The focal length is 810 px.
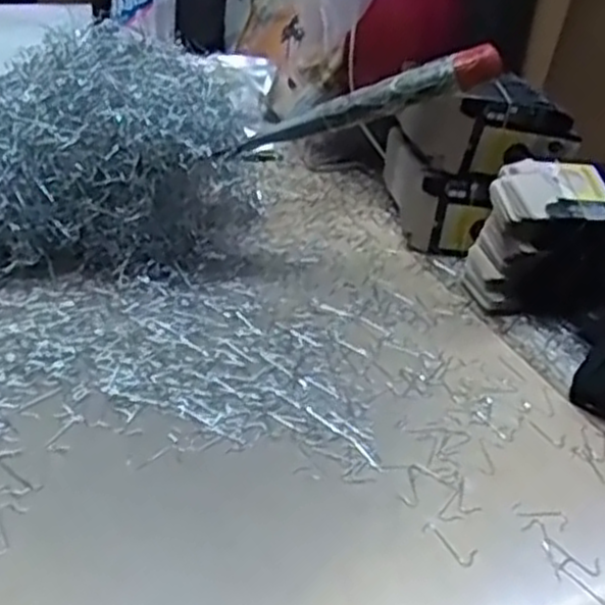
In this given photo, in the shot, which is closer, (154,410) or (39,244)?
(154,410)

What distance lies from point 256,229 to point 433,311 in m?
0.189

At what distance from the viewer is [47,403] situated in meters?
0.530

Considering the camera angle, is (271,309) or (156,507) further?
(271,309)

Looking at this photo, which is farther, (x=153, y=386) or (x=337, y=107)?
(x=337, y=107)

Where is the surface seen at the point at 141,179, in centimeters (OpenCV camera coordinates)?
(-12.7, -9.7, 63.9)

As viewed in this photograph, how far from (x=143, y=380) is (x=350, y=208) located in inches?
13.28

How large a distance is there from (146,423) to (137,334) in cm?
9.7

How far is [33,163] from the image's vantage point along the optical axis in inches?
24.22

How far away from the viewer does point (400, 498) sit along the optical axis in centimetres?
50.2

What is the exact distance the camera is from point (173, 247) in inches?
26.60

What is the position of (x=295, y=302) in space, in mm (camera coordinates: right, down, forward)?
(-6, 0, 670)

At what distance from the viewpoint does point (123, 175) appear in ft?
2.080

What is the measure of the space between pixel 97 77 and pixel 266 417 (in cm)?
29.2

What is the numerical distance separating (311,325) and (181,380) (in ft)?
0.410

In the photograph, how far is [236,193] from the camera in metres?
0.798

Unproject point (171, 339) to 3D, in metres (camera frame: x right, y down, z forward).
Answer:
(-0.098, 0.028, 0.605)

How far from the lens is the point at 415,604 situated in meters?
0.439

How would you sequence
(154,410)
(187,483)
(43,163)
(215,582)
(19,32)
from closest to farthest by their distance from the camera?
1. (215,582)
2. (187,483)
3. (154,410)
4. (43,163)
5. (19,32)

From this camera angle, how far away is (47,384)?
0.546m

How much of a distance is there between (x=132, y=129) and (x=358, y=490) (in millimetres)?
318

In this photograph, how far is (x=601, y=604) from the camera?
0.451 m

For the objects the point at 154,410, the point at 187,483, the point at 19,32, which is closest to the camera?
the point at 187,483
